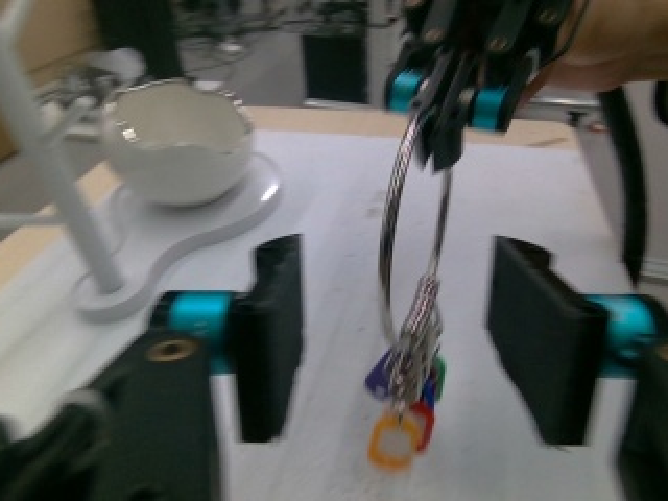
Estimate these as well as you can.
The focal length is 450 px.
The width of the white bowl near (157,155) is 4.7in.
